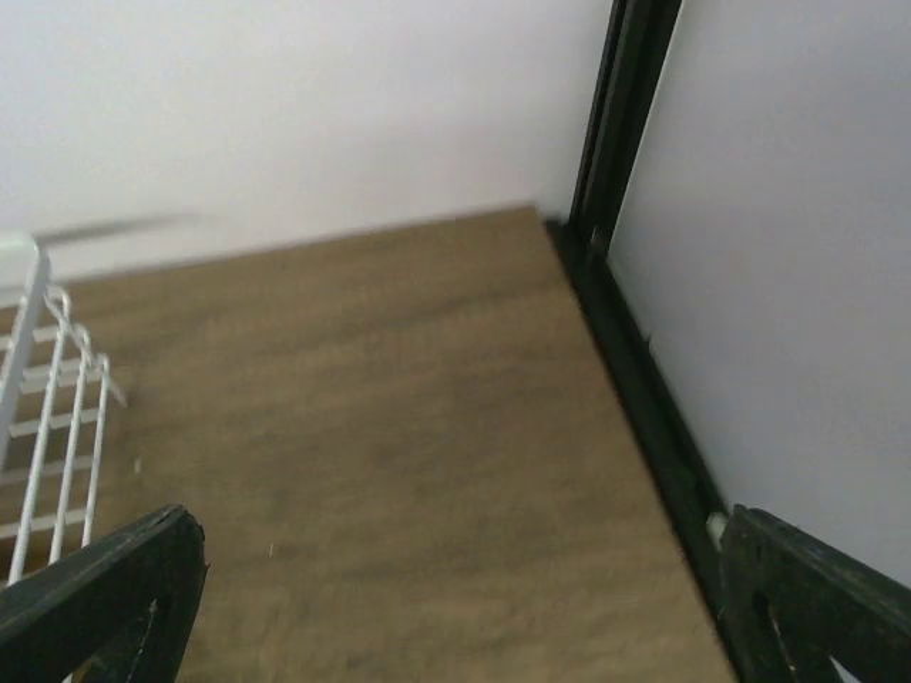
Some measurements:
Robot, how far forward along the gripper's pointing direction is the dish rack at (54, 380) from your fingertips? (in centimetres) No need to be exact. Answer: Approx. 19cm.
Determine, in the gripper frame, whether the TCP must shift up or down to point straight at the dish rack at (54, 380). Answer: The gripper should go down.
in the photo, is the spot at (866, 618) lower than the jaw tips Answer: Yes.
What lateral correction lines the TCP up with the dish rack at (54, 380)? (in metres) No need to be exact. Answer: 0.22m left, more or less.
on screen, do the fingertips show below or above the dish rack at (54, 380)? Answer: The fingertips appear below the dish rack at (54, 380) in the camera image.
